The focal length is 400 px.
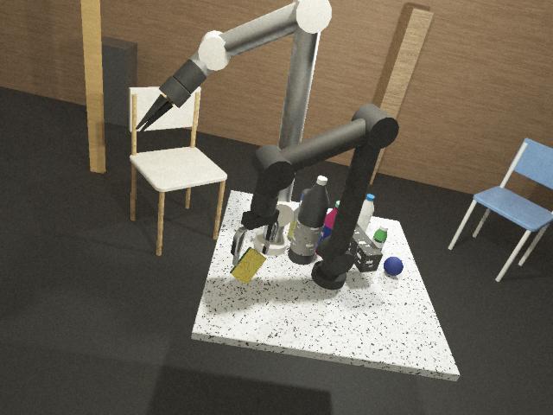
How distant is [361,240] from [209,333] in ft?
2.08

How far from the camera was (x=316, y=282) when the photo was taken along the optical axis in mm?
1287

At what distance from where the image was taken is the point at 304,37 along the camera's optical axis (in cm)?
102.5

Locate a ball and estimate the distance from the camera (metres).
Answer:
[393,265], 1.367 metres

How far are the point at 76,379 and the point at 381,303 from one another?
125.7cm

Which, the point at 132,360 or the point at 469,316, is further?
the point at 469,316

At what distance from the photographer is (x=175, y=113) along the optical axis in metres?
2.38

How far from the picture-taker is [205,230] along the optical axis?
2.64 metres

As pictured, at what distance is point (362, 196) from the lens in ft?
3.70

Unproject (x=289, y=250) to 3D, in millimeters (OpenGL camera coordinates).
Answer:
(43, -146, -1381)

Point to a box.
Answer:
(365,252)

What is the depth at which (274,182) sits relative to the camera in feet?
3.27

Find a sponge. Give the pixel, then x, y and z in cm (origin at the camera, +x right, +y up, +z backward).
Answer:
[248, 265], at (-7.9, -16.5, -114.1)

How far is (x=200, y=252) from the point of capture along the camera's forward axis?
243.7 centimetres

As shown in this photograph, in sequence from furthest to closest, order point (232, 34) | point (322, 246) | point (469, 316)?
point (469, 316), point (322, 246), point (232, 34)

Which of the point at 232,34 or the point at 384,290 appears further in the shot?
the point at 384,290

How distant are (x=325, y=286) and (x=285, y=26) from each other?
763 mm

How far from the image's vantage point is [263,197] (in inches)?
40.55

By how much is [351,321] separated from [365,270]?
25.2 cm

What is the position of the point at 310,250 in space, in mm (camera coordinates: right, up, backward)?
(113, -141, -1332)

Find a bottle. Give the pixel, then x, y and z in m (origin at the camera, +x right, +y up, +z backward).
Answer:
(380, 236), at (0.369, -0.103, -1.433)
